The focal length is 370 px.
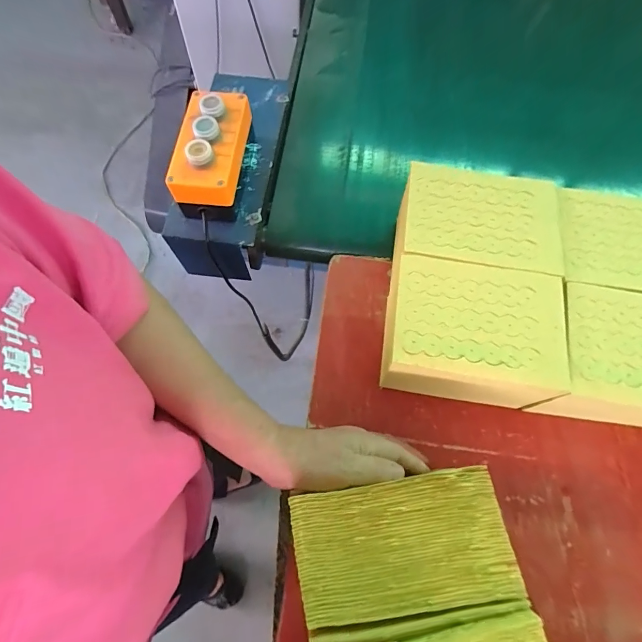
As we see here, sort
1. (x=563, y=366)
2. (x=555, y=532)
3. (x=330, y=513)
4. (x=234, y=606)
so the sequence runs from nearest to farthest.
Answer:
1. (x=330, y=513)
2. (x=563, y=366)
3. (x=555, y=532)
4. (x=234, y=606)

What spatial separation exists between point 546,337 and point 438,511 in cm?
18.9

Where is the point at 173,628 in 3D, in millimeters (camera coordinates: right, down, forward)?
(-388, 809, 986)

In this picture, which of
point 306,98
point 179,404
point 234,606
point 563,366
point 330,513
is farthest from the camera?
point 234,606

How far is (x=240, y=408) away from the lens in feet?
1.03

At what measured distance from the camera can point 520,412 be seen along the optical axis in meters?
0.43

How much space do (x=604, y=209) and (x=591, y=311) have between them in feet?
0.43

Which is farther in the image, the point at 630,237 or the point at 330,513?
the point at 630,237

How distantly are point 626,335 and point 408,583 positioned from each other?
1.003ft

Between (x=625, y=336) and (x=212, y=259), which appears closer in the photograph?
(x=625, y=336)

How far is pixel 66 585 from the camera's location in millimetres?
173

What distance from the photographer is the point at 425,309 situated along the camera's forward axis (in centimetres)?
36.3

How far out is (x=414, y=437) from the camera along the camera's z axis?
41.6cm

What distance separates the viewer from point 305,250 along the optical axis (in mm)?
512

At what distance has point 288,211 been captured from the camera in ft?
1.72

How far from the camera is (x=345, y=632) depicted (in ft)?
0.85

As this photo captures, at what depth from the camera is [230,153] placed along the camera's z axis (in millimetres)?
436

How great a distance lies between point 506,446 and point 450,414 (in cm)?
6.8

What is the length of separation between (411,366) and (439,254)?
0.12 m

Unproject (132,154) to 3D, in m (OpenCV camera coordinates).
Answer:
(-0.742, -0.656, 1.475)

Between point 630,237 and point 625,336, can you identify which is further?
point 630,237

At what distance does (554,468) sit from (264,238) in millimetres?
447

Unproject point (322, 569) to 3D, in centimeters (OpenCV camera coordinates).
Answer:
(0.1, 17.9, 27.0)
